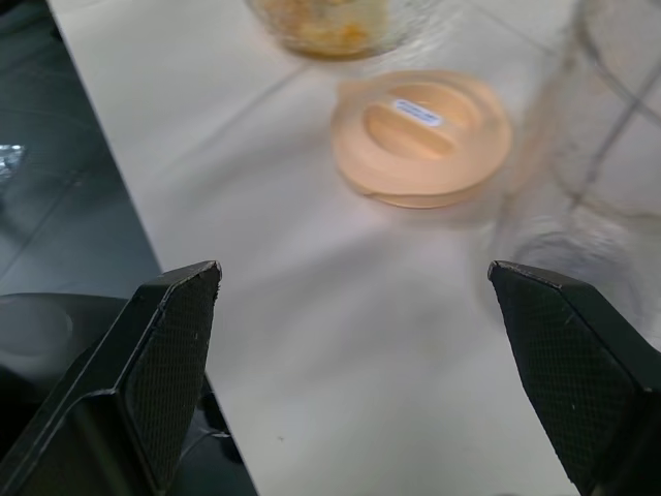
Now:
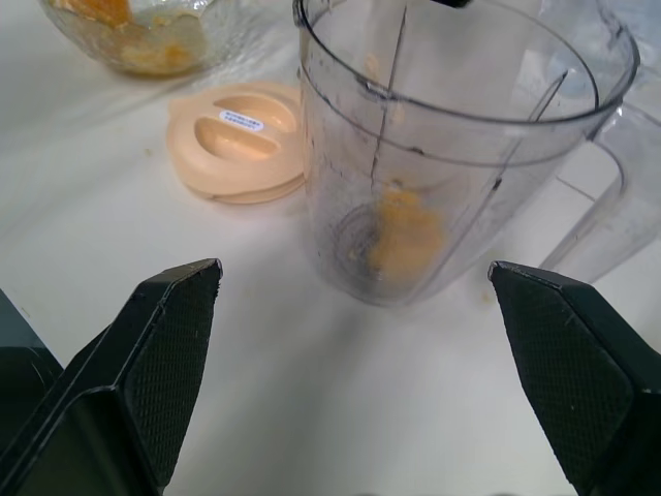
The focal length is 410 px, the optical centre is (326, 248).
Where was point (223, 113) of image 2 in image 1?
[397, 102]
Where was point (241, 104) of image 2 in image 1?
[417, 94]
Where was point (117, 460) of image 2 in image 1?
on the gripper
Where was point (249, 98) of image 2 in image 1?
[427, 88]
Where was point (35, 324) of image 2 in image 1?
hidden
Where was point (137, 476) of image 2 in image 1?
on the gripper
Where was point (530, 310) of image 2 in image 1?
on the gripper
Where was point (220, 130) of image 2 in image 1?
[391, 121]
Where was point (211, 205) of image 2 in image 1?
[368, 202]
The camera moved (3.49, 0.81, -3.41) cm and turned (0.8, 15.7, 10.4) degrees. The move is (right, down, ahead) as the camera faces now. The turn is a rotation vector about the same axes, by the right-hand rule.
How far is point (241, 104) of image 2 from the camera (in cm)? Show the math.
Same point in image 1: (417, 94)
Lens distortion: small
Corrected for the turn = (417, 94) rotated by (-0.8, -15.7, -10.4) degrees = (276, 99)
Disparity in x = 276 − 241 = 35 px
Pixels from centre = 276 − 326 = -50 px
Depth = (focal length × move right − pixels from centre × move ahead) / disparity = (410 × 3.49 − (-50) × (-3.41)) / 35 = (1430.9 − 170.5) / 35 = 1260.4 / 35 = 36.0 cm
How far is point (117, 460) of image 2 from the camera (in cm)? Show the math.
Same point in image 1: it moves with the camera, so can't triangulate
Depth ≈ 5.9 cm
